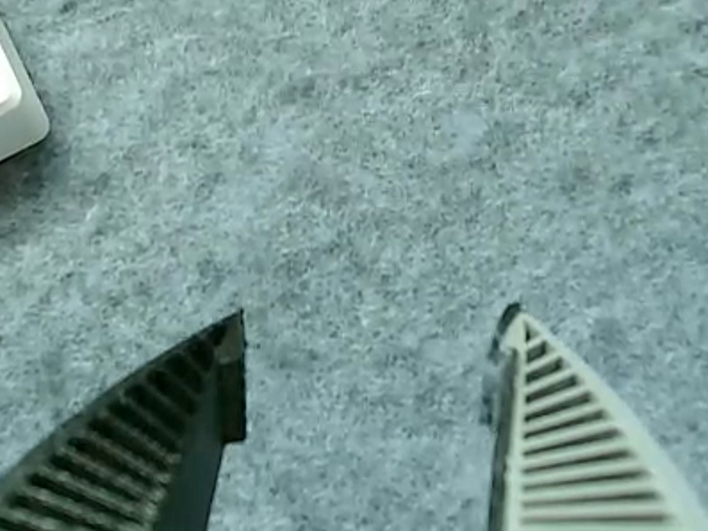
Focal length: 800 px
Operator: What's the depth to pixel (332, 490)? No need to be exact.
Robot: Pixel (332, 490) has a depth from the camera of 16 cm.
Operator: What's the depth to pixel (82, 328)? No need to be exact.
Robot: Pixel (82, 328) has a depth from the camera of 17 cm.
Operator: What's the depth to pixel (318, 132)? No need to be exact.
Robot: Pixel (318, 132) has a depth from the camera of 18 cm.
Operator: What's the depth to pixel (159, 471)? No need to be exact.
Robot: Pixel (159, 471) has a depth from the camera of 9 cm.
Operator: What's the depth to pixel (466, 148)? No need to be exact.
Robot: Pixel (466, 148) has a depth from the camera of 18 cm.
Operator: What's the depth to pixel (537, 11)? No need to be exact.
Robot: Pixel (537, 11) has a depth from the camera of 18 cm.
